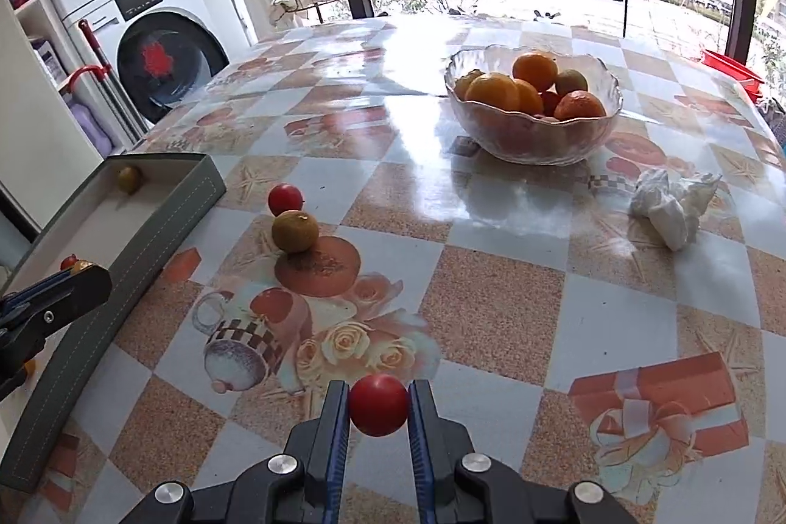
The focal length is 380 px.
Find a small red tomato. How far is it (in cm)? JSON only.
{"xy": [378, 404], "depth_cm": 10.6}
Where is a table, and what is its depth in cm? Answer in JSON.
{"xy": [507, 297], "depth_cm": 17.2}
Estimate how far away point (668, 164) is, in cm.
19.9
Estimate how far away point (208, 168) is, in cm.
24.8
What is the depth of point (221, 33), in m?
1.367
